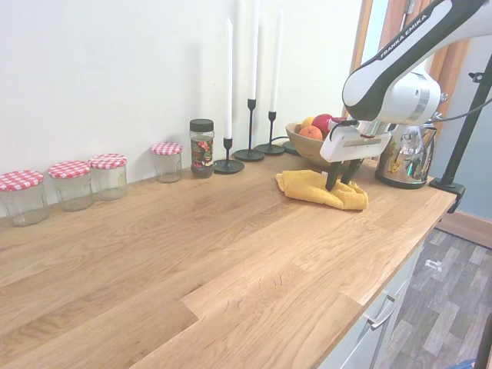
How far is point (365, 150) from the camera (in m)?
0.727
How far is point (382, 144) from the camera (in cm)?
75.2
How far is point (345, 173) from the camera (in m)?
0.784
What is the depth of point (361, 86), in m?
0.516
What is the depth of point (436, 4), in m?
0.415
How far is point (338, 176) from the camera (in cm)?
74.6
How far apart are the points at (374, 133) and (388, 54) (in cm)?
21.4
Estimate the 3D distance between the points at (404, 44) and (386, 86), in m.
0.064
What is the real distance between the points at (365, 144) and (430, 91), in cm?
19.9
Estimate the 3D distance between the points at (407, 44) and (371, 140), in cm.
29.7
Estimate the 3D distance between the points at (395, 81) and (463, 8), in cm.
12.2
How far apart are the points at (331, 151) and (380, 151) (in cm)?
18.6
